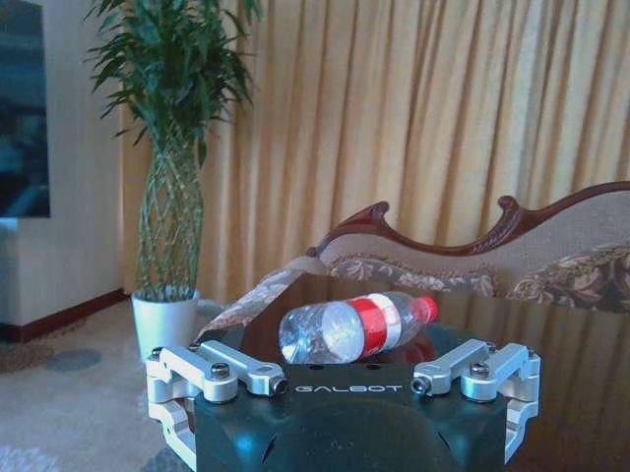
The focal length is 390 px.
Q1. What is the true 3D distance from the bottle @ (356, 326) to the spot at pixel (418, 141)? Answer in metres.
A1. 2.11

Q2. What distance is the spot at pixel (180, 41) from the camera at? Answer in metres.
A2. 1.68

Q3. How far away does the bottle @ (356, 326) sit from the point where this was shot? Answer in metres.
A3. 0.38

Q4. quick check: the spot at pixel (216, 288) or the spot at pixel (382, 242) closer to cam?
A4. spot at pixel (382, 242)

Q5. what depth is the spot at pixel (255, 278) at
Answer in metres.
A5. 2.54

